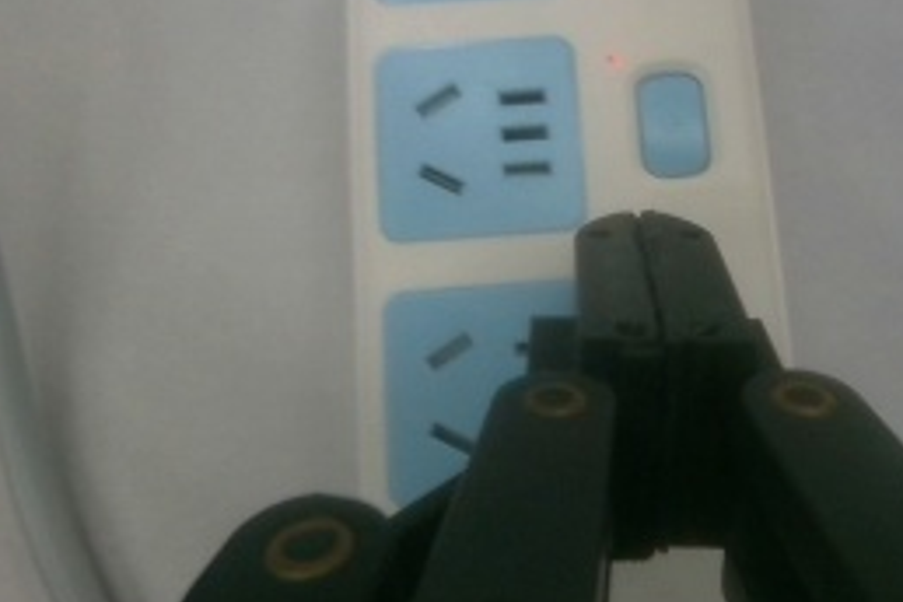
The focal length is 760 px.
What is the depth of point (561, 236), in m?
0.124
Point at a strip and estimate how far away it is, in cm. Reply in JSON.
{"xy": [547, 68], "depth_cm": 12.9}
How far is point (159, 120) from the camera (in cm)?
15.8
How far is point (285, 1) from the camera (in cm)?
16.3
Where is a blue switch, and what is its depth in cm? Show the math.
Position in the image: (670, 124)
Edges: (667, 70), (678, 175)
Span in pixels = sqrt((678 - 667)^2 + (175 - 70)^2) = 106 px
Physical span: about 1.8 cm
Depth = focal length * physical span / span in pixels = 760 * 1.8 / 106 = 12.9 cm
